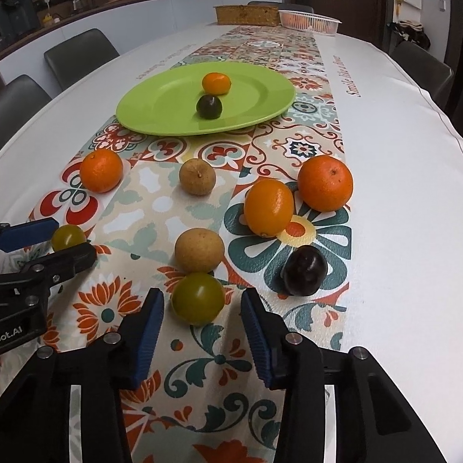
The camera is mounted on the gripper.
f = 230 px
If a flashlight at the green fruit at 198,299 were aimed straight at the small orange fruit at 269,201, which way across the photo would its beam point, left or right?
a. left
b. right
b
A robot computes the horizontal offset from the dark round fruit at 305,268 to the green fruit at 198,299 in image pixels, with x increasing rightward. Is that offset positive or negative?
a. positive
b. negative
b
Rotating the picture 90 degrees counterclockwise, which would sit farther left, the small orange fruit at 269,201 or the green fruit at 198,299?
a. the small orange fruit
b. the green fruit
a
